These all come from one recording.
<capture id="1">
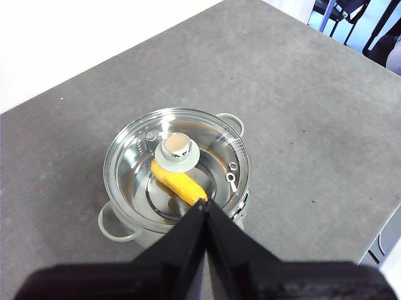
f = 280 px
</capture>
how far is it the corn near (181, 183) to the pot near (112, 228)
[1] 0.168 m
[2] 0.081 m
1
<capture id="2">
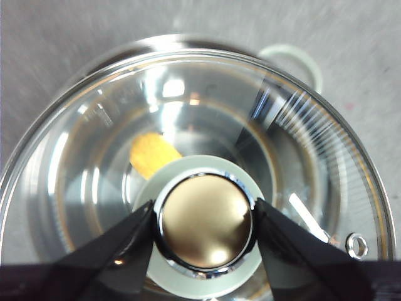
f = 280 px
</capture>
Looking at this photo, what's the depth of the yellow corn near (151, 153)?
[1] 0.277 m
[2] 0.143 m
1
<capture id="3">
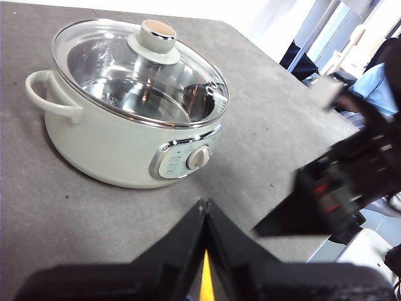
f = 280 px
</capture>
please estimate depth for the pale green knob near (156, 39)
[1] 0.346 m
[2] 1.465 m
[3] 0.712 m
1
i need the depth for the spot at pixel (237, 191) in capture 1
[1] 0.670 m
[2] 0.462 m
2
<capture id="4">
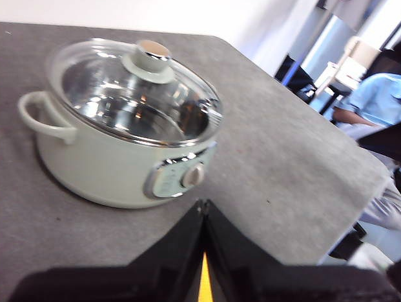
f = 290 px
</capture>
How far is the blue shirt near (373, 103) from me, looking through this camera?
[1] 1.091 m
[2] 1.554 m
2
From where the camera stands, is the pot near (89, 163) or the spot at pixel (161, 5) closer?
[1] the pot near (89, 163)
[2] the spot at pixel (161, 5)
1
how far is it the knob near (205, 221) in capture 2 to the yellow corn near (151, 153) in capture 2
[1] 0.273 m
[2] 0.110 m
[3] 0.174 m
3
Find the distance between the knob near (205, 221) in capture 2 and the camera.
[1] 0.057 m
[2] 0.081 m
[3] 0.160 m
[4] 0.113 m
4
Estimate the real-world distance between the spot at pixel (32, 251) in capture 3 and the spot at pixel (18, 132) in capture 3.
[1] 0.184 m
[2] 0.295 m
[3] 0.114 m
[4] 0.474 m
1
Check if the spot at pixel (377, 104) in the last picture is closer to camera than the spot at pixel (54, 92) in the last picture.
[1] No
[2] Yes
1
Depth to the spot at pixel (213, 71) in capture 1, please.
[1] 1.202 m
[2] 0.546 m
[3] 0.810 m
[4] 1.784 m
3
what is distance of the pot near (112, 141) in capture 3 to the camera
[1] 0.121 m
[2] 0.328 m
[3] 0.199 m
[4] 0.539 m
2
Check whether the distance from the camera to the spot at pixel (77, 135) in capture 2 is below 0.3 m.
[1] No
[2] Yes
2
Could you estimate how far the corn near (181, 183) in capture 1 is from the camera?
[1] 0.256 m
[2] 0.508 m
2
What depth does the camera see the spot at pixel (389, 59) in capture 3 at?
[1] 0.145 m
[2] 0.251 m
2
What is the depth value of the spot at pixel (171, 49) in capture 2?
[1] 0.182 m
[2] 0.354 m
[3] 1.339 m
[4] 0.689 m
1
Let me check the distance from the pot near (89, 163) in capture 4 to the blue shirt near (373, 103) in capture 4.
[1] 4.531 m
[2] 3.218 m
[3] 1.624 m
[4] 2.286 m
3
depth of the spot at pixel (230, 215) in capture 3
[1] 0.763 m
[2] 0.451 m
2
